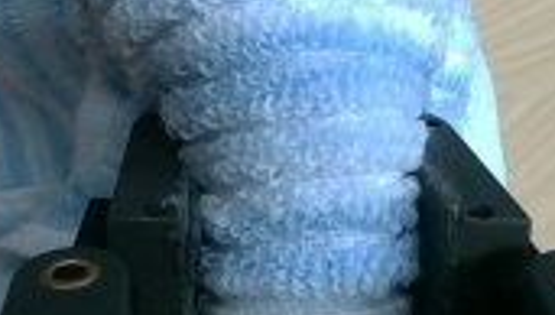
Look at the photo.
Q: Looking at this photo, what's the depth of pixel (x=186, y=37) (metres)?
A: 0.083 m
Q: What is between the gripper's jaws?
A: A bunched, light blue terry towel
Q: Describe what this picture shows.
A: A light blue terry cloth is gathered in folds between two black gripper jaws, with a pale wood-like surface visible at the upper right.
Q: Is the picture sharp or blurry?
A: It is somewhat soft and low in resolution, though the loops of the fabric can still be made out.
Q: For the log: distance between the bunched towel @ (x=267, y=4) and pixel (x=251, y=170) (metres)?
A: 0.019 m
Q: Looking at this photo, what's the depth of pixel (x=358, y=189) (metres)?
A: 0.084 m
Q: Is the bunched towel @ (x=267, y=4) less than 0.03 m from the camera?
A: nope
